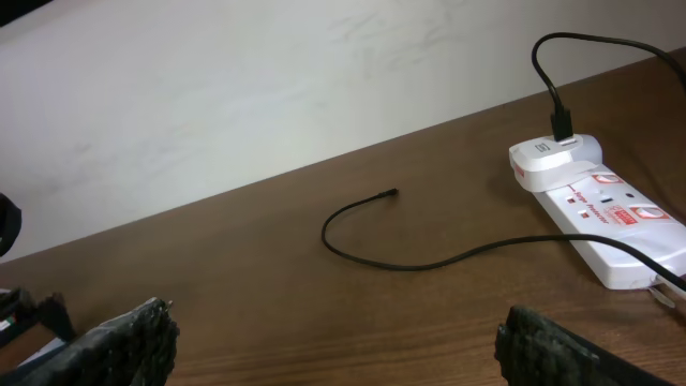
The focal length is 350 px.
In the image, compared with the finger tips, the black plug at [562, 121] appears higher.
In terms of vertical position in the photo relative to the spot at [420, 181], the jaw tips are further down.
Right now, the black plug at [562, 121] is 0.316 meters from the gripper tips.
